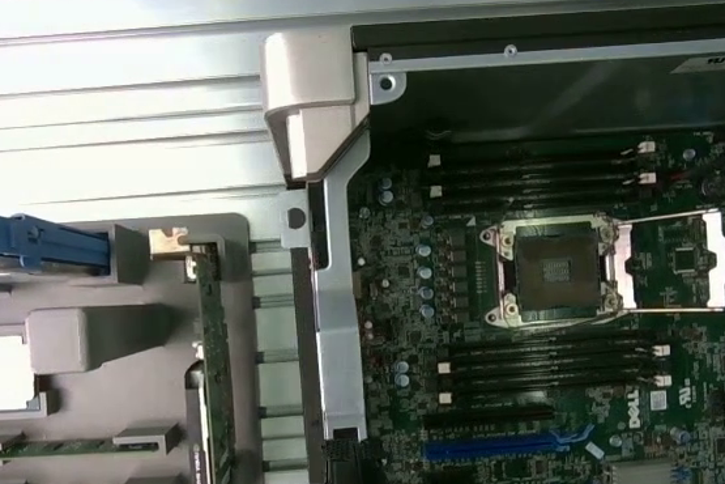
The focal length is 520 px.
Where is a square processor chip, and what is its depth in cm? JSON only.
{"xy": [557, 267], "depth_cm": 35.3}
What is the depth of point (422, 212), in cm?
35.2
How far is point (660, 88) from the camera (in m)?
0.272
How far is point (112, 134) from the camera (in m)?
0.368
